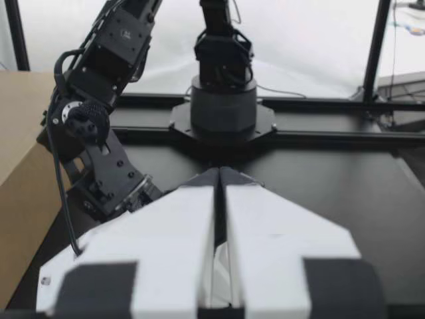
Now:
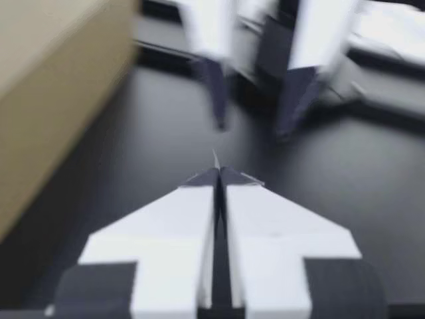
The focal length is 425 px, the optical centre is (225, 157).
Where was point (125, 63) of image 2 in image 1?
hidden
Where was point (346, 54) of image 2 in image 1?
[262, 103]
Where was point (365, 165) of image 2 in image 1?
[284, 176]
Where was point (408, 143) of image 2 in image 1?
[315, 155]
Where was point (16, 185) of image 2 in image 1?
[28, 234]
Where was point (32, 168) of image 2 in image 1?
[36, 222]
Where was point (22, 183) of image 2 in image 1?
[31, 234]
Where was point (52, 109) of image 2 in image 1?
[44, 179]
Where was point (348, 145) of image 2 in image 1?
[270, 165]
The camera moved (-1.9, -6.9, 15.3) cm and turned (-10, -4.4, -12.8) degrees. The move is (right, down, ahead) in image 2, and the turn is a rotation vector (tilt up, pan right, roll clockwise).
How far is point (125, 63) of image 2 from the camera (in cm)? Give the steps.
Same point in image 1: hidden, so can't triangulate
Depth by eye: about 57.0 cm
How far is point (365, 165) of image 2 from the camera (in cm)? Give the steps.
Same point in image 1: (284, 176)
Lens distortion: small
Without the rotation = (284, 176) rotated by (10, 4.4, 12.8) degrees = (320, 118)
Parallax in y = 118 - 165 = -47 px
Pixels from centre = 118 - 157 = -39 px
Depth = (focal length * move down - pixels from centre * move ahead) / parallax = (425 * (-6.9) - (-39) * 15.3) / (-47) = (-2932.5 - (-596.7)) / (-47) = -2335.8 / (-47) = 49.7 cm
